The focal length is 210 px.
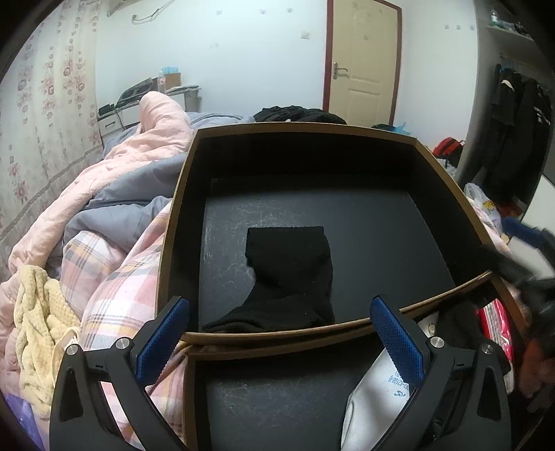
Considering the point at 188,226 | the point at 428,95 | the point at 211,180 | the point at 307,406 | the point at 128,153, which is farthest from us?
the point at 428,95

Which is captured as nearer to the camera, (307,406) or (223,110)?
(307,406)

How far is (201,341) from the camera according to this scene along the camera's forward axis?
0.110 metres

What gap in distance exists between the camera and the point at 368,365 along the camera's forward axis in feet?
0.449

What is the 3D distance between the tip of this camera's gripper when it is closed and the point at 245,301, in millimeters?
69

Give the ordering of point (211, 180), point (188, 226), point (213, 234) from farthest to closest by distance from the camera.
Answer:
point (211, 180)
point (213, 234)
point (188, 226)

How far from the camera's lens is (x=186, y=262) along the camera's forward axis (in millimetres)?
168

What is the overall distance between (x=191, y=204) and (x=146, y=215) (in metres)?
0.131

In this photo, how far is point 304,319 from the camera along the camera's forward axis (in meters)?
0.144

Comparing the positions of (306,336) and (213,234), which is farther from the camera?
(213,234)

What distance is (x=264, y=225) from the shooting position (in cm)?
24.3

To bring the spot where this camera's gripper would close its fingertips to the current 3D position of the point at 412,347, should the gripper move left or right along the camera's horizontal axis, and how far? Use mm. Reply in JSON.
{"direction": "right", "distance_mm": 49}

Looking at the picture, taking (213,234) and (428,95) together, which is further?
(428,95)

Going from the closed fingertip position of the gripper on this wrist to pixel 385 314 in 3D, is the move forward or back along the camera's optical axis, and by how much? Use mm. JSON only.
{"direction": "back", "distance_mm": 46}

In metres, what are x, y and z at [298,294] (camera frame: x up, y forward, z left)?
(-0.052, 0.179, -0.016)

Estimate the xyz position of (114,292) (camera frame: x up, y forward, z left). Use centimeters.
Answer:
(-5.4, 14.8, 15.3)

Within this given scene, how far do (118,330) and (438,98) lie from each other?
7.674 feet

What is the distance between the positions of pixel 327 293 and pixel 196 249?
0.443 ft

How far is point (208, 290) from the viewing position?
191 millimetres

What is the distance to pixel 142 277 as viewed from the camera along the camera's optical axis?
0.558 ft

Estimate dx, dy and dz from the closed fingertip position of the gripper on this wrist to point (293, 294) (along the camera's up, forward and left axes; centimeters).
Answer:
(-1.7, 4.9, -1.3)

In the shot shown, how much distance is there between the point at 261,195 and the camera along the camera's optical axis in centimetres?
27.3

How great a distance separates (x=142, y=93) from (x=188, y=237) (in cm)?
197.9

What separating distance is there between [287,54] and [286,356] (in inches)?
87.36

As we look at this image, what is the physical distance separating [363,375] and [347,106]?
94.34 inches

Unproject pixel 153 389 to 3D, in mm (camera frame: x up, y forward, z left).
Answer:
(-102, 93, 83)

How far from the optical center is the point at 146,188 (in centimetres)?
29.9
